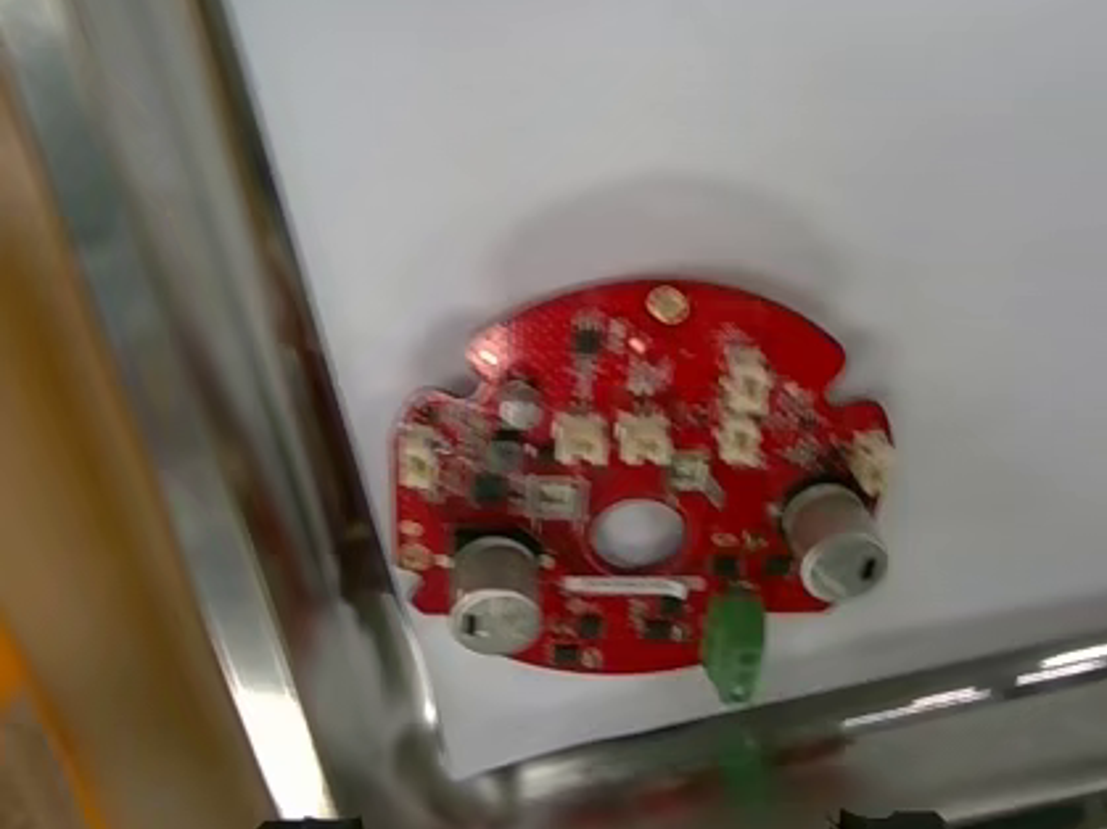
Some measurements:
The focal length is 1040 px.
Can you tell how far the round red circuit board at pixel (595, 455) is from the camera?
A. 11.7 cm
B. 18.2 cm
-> B.
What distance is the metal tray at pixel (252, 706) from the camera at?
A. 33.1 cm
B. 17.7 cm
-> B.
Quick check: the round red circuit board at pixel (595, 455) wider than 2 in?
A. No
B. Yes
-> B.
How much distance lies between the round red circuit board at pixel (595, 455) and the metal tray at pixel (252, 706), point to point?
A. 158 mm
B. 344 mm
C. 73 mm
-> C.
